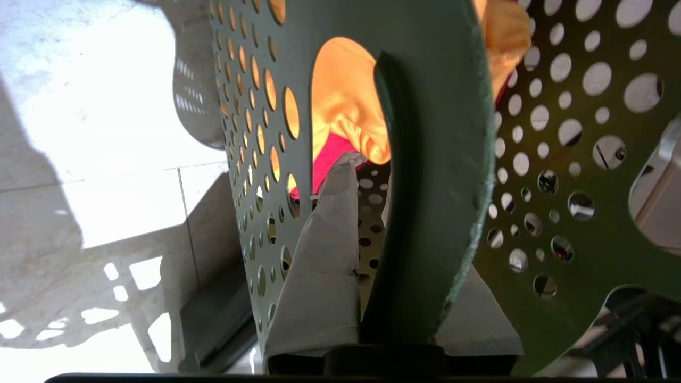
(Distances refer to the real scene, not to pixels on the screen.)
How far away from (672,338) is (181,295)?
2.483 feet

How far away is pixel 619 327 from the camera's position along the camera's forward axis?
0.50m

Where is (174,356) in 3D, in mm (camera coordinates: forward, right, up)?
(645, -316, -307)

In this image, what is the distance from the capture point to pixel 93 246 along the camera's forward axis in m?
0.49

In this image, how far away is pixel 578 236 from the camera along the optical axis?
7.81 inches

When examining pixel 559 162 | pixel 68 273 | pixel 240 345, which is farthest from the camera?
pixel 68 273

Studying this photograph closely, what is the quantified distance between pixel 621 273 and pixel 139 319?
66.0 cm

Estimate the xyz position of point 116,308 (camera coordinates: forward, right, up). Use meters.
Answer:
(0.556, -0.367, -0.185)

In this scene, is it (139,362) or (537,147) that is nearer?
(537,147)

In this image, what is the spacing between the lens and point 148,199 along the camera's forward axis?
0.49 meters

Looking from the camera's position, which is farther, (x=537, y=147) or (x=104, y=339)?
(x=104, y=339)

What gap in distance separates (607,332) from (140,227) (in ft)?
2.33

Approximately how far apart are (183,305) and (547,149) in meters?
0.61

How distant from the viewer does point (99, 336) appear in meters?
0.56

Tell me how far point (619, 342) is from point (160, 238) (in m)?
0.70

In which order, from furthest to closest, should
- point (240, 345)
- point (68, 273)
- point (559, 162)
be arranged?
point (68, 273)
point (240, 345)
point (559, 162)

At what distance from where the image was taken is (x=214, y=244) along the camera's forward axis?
58.5 cm

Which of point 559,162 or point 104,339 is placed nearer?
point 559,162

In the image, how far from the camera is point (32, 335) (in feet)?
1.64

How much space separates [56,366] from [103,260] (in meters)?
0.20

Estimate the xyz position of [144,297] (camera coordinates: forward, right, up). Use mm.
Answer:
(573, -330, -173)

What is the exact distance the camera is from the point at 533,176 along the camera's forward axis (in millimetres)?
214

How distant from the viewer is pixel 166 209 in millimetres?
519
